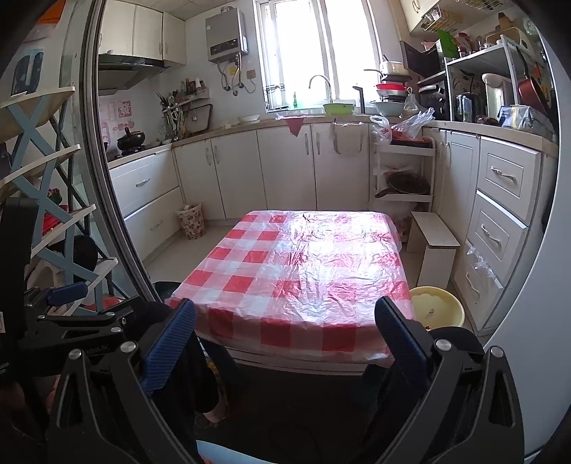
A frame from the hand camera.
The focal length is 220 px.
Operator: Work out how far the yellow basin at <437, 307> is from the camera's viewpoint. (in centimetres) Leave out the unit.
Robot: 58.0
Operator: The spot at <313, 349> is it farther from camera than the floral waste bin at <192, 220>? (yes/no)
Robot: No.
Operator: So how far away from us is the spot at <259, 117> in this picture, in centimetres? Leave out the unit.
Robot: 179.3
